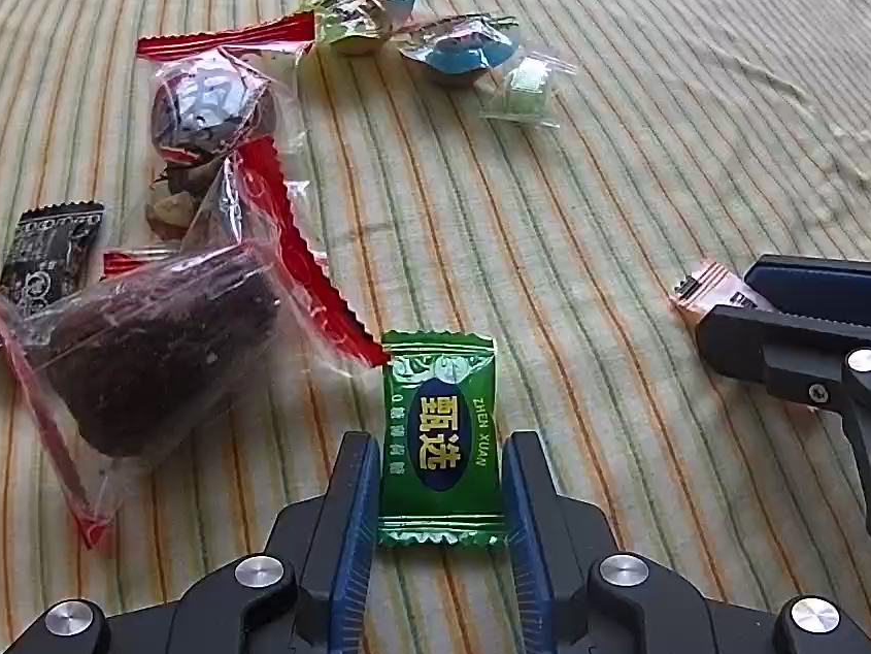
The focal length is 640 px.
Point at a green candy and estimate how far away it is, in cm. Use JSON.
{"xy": [438, 377], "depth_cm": 12.9}
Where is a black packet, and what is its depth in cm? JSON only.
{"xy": [42, 269], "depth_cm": 13.7}
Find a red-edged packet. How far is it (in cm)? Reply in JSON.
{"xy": [118, 367], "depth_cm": 10.4}
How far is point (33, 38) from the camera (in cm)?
20.1
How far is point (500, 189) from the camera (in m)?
0.18
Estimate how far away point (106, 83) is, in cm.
19.0
